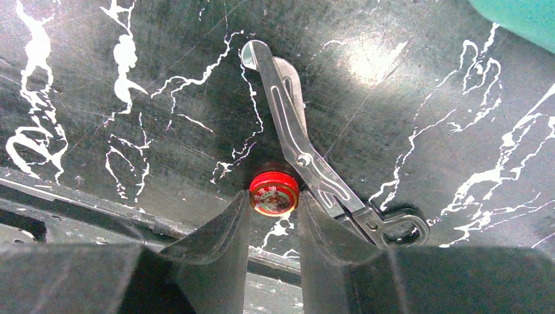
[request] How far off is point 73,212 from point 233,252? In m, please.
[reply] 0.156
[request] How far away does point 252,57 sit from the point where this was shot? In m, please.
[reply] 0.108
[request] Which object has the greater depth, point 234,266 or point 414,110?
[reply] point 414,110
